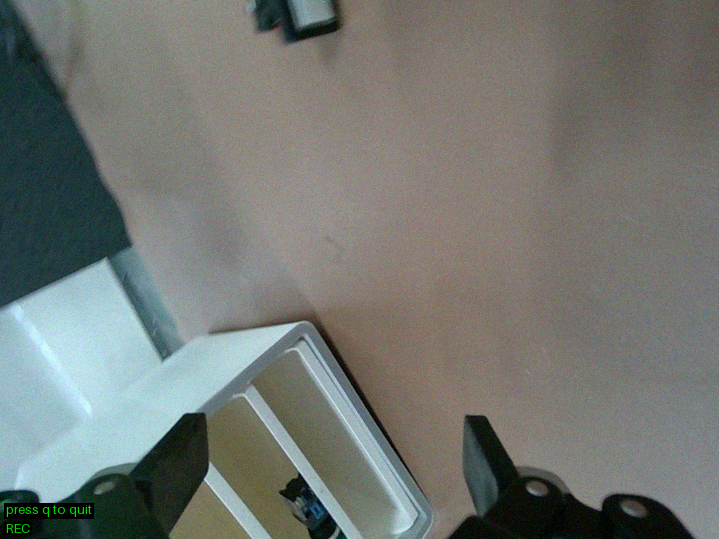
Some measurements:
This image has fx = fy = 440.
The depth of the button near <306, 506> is 42 centimetres.
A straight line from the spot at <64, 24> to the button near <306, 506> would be 58 centimetres long.
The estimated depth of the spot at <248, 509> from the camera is 38 centimetres.
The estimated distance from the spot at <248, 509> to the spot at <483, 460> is 32 centimetres.
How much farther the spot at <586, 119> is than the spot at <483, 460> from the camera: 6 centimetres.
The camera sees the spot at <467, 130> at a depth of 23 centimetres.
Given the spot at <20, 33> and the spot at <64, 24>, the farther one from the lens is the spot at <20, 33>.
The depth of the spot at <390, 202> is 29 centimetres.
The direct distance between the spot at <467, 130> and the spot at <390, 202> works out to 8 centimetres.
